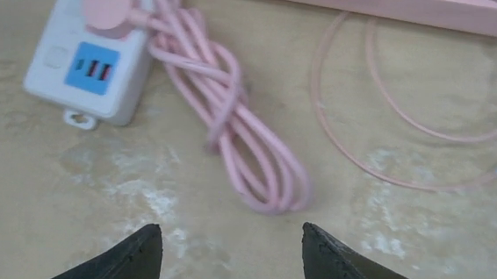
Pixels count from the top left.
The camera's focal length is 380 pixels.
If the image were rotated 180 degrees, which side would the white power strip near (87, 73) be on, left or right?
=> right
After the wrist spins the camera half a turn around its viewing axis, where would the pink power block near (459, 11) be relative to the white power strip near (87, 73): left or right?
=> left
Which way should the gripper move sideways to back away from the pink power block near (459, 11), left or right, from the camera's view?
=> left
